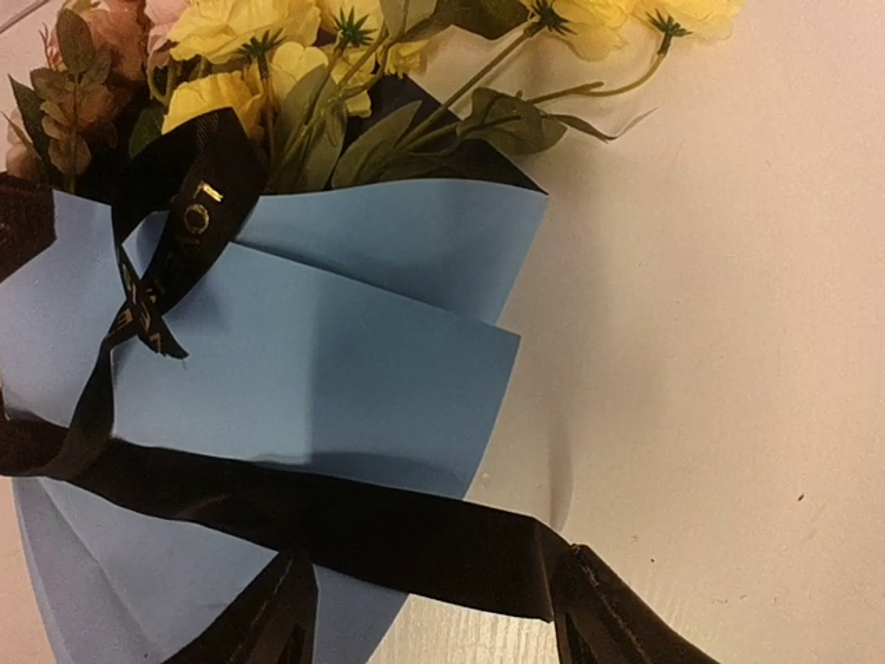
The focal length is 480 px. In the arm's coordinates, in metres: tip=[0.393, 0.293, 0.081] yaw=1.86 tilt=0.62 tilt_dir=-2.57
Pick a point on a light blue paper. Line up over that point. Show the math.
Light blue paper: at (346, 346)
Spot straight below the gripper: (451, 554)
Gap right in the picture ≈ -0.029 m
Gap up in the picture ≈ 0.050 m
Picture right, in the arm's axes = (cos(yaw), sin(yaw)) = (cos(1.86), sin(1.86)) = (-0.285, 0.958)
Picture up, in the arm's axes = (-sin(yaw), cos(yaw)) = (-0.958, -0.285)
Move = gap right * picture right + gap up * picture up = -0.029 * (-0.285, 0.958) + 0.050 * (-0.958, -0.285) = (-0.040, -0.042) m
New position = tip + move = (0.393, 0.293) + (-0.040, -0.042) = (0.353, 0.251) m
Length of the move = sqrt((-0.040)^2 + (-0.042)^2) = 0.058 m
Lined up before moving (within 0.02 m)? 0.058 >= 0.02, so no
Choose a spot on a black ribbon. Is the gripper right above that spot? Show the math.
Black ribbon: at (360, 533)
Spot straight below the gripper: (451, 554)
Gap right in the picture ≈ -0.024 m
Gap up in the picture ≈ 0.002 m
Picture right, in the arm's axes = (cos(yaw), sin(yaw)) = (cos(1.86), sin(1.86)) = (-0.285, 0.958)
Picture up, in the arm's axes = (-sin(yaw), cos(yaw)) = (-0.958, -0.285)
Move = gap right * picture right + gap up * picture up = -0.024 * (-0.285, 0.958) + 0.002 * (-0.958, -0.285) = (0.005, -0.024) m
New position = tip + move = (0.393, 0.293) + (0.005, -0.024) = (0.398, 0.269) m
Length of the move = sqrt(0.005^2 + (-0.024)^2) = 0.025 m
Lined up (within 0.02 m)? 0.025 >= 0.02, so no
